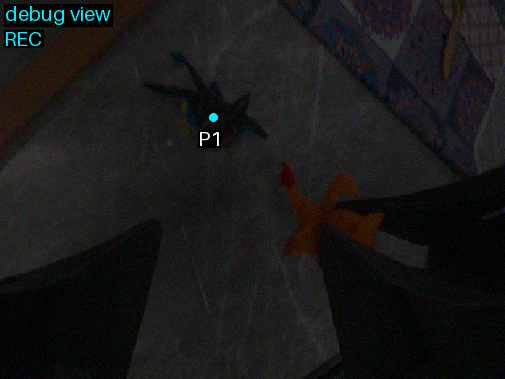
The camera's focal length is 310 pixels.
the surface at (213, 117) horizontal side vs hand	left
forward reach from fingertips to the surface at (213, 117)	3.2 inches
